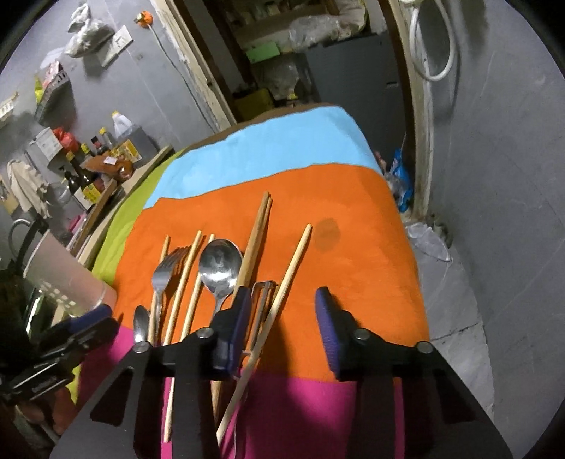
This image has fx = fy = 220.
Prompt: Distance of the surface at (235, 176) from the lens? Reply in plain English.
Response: Around 267 millimeters.

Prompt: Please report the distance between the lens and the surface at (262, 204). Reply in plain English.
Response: The surface at (262, 204) sits about 206 millimeters away.

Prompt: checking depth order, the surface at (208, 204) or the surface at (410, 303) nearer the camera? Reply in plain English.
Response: Should be the surface at (410, 303).

